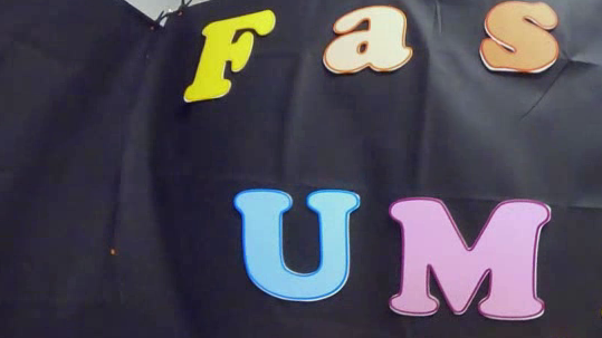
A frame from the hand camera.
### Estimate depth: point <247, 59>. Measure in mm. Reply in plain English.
Point <247, 59> has a depth from the camera of 740mm.

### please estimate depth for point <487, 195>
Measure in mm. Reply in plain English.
The camera is separated from point <487, 195> by 499mm.

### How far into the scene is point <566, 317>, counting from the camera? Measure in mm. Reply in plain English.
Measured from the camera, point <566, 317> is 422mm away.

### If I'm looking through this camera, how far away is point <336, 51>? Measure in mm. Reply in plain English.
Seen from the camera, point <336, 51> lies at a depth of 647mm.

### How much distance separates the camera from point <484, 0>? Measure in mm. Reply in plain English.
Point <484, 0> lies at roughly 537mm from the camera.

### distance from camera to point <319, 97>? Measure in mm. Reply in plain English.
Point <319, 97> is at a depth of 643mm.

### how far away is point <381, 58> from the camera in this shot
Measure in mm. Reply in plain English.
Along the camera's viewing axis, point <381, 58> is 600mm out.

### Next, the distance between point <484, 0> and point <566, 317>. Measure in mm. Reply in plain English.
In the real scene, point <484, 0> and point <566, 317> are separated by 680mm, point to point.

